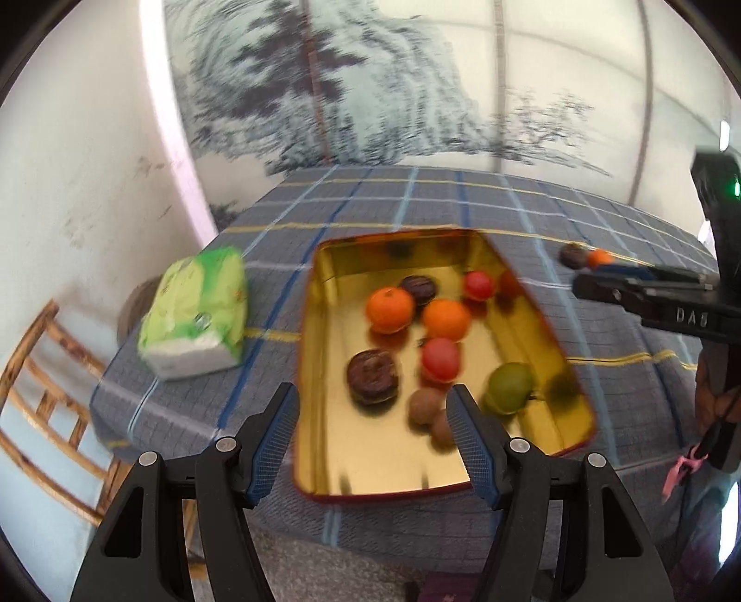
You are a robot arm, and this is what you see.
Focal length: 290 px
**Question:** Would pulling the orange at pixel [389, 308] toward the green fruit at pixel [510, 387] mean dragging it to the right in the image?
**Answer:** yes

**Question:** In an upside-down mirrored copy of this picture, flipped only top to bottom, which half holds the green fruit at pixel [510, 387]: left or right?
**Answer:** right

